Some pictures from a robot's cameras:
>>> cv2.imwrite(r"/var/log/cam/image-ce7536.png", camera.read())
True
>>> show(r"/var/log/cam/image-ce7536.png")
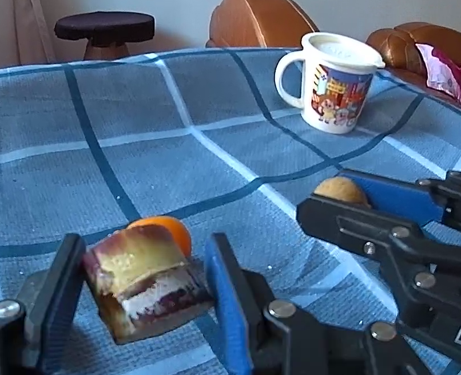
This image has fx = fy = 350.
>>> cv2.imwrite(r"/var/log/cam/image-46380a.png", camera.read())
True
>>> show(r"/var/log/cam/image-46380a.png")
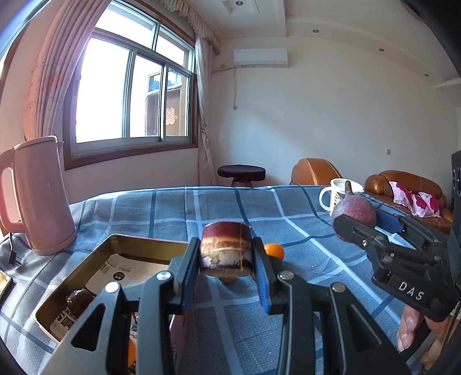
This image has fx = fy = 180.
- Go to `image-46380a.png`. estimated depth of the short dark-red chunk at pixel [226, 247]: 95 millimeters
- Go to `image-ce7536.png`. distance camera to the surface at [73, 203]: 234 millimeters
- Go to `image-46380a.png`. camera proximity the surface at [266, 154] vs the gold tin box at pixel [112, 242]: the gold tin box at pixel [112, 242]
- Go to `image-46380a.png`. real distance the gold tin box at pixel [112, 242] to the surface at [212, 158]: 2487 millimeters
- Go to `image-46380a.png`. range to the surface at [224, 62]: 2119 millimeters
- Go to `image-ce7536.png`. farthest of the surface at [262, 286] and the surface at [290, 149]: the surface at [290, 149]
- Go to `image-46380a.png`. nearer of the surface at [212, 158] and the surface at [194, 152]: the surface at [194, 152]
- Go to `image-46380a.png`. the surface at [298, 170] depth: 1687 millimeters
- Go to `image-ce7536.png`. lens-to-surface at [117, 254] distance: 95 millimeters
